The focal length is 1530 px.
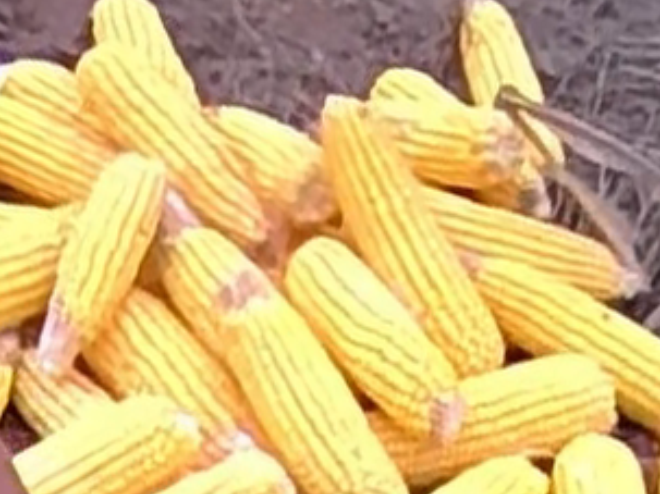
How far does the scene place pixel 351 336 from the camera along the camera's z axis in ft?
3.178

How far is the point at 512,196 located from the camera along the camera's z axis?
1115 millimetres

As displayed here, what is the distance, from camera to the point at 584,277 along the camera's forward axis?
105.0cm

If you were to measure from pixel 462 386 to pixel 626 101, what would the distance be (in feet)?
1.338

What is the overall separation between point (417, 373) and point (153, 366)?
6.86 inches

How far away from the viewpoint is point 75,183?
3.635 ft

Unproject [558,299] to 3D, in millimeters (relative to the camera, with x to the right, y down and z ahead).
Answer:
(152, 34, 1010)

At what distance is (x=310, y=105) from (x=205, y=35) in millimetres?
128

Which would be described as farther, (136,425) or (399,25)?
(399,25)

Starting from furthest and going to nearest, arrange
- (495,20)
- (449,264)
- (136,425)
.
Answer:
(495,20)
(449,264)
(136,425)

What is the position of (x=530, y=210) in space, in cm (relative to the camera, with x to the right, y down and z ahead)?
(14.6, -2.7, 111.5)

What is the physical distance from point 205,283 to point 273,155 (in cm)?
14.7

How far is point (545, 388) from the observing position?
93.7 cm

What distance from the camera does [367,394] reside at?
934 mm

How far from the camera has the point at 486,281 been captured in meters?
1.001

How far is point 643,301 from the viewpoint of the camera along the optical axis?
1.069 meters

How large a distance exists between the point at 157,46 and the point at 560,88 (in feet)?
1.089

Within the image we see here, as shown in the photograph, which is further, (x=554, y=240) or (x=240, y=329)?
(x=554, y=240)

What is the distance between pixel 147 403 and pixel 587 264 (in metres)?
0.325

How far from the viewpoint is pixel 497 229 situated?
41.53 inches

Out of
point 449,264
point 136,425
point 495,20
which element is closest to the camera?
point 136,425

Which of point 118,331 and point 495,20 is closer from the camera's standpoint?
point 118,331

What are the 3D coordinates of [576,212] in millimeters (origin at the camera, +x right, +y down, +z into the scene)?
(180, -26, 1114)
